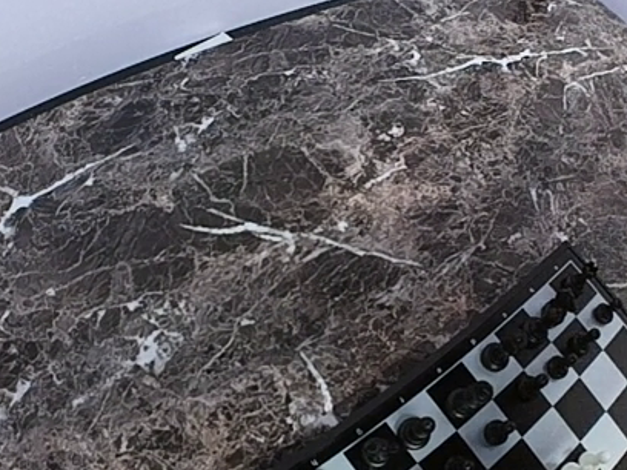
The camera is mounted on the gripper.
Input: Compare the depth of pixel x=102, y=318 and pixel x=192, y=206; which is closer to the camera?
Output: Pixel x=102, y=318
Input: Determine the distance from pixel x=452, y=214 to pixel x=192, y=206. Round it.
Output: 8 in
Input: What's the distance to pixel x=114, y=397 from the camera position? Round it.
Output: 12 in
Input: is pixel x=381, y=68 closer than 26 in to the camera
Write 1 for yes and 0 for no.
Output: 1
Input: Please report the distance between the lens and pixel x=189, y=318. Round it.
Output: 13 in
